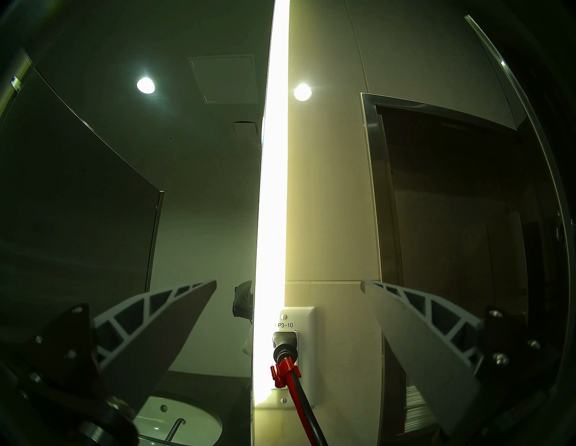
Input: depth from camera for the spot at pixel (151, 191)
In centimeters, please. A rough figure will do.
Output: It's 129 cm away.
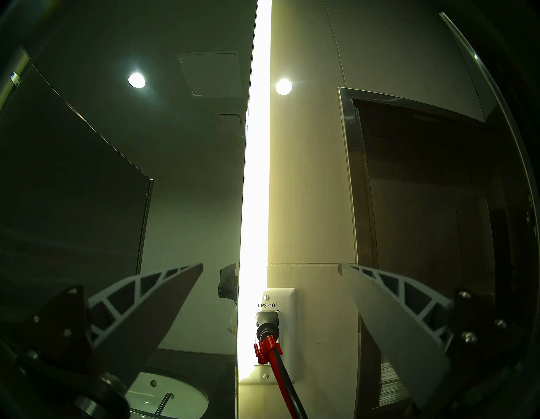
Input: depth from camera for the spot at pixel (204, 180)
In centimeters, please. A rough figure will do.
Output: It's 154 cm away.
